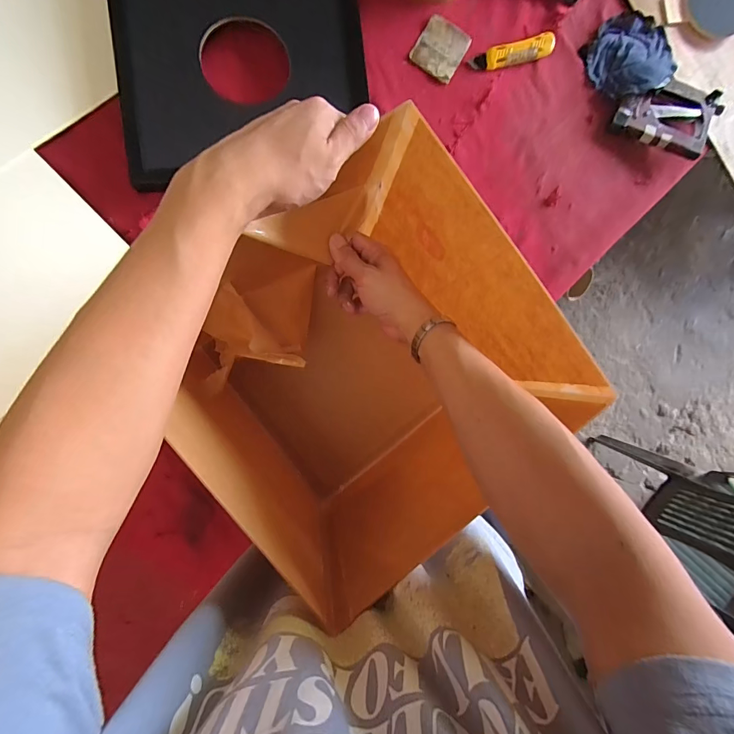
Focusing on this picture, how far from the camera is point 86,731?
0.184 m

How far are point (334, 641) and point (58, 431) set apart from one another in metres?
0.241

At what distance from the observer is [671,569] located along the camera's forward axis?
0.205 metres

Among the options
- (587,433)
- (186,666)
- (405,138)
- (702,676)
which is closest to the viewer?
(702,676)

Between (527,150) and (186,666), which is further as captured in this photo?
(527,150)

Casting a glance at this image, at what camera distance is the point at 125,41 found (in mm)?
558

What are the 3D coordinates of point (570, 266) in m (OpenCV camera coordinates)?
(0.351, -0.174, 0.665)

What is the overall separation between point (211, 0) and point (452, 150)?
42.5 centimetres

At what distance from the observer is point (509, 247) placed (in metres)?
0.327

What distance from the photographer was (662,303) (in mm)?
1586

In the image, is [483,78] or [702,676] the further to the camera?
[483,78]

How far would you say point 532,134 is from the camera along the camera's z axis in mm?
652

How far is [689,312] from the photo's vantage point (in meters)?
1.602

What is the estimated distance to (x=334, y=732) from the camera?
0.182 meters

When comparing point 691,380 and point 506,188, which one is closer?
point 506,188

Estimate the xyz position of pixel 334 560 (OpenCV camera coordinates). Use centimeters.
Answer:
(-3.4, 20.5, 40.7)

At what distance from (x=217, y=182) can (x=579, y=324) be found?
1.563m

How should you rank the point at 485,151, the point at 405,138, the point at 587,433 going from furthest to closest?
the point at 587,433
the point at 485,151
the point at 405,138

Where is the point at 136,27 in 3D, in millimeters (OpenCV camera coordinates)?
(-335, -494, 560)

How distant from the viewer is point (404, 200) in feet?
1.384

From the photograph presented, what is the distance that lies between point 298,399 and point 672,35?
936 millimetres

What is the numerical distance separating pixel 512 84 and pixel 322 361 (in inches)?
22.30

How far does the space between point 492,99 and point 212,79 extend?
44.2 cm
